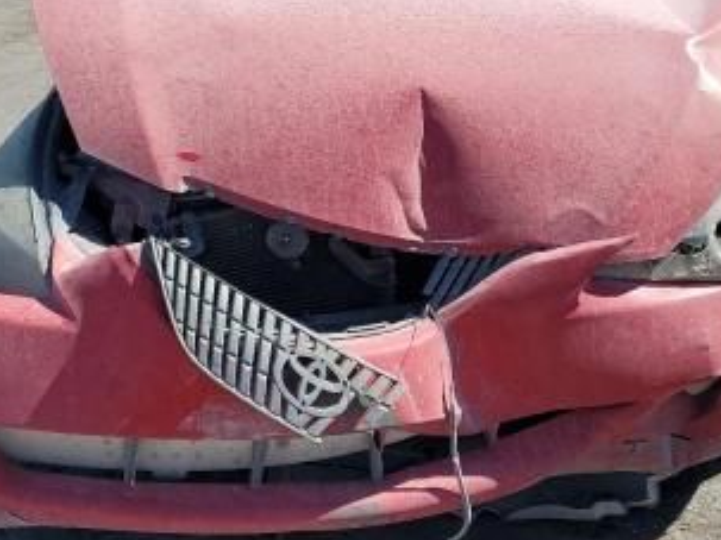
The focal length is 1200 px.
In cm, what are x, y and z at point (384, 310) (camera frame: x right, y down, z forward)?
(5, 8, 242)

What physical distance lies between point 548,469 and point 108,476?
0.84 m

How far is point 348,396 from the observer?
2.11m

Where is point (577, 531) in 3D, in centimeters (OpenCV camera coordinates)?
(51, 61, 288)

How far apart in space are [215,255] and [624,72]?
0.94 meters

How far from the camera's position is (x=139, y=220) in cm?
251

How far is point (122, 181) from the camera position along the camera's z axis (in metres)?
2.60

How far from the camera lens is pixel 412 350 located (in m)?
2.20

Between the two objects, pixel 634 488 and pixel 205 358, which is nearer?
pixel 205 358

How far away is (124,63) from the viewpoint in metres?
2.52

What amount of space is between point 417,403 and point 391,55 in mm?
783

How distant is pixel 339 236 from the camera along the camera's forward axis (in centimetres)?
242

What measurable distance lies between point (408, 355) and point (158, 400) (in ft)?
1.48

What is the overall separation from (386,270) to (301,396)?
1.62ft

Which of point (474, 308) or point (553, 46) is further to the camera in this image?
point (553, 46)

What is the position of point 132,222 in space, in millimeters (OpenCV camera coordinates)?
(-480, -101, 2527)

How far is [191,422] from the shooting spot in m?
2.16

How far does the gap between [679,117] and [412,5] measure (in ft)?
2.23

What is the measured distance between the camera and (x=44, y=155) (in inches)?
105

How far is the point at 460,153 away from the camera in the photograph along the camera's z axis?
7.77 feet
